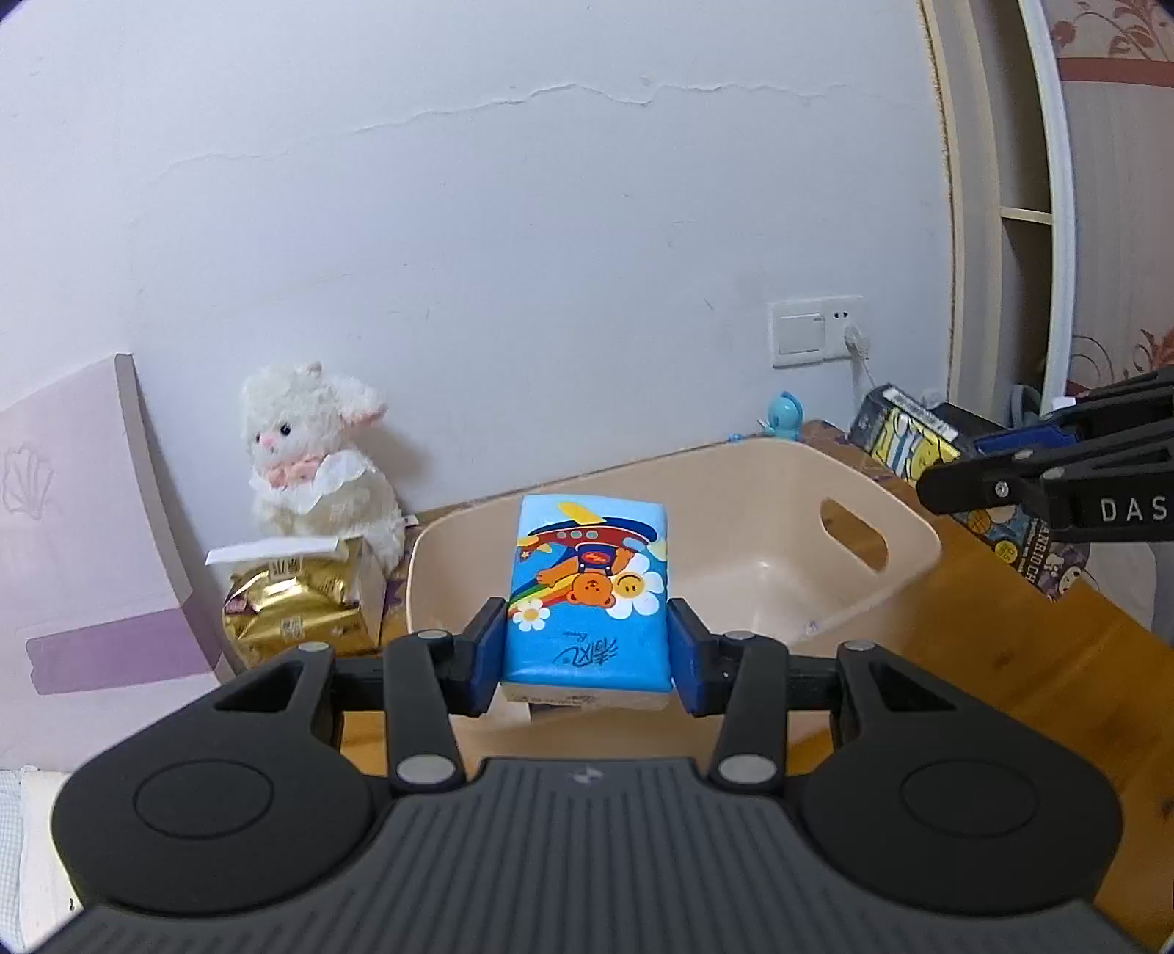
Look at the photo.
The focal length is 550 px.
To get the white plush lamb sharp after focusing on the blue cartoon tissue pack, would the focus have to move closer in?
no
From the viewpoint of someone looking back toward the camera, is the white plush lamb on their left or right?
right
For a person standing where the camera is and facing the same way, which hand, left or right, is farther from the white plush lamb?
right
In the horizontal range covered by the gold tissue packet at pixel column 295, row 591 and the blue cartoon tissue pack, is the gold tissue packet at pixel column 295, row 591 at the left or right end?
left
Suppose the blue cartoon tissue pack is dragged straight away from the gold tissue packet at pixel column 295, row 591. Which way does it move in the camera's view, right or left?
right
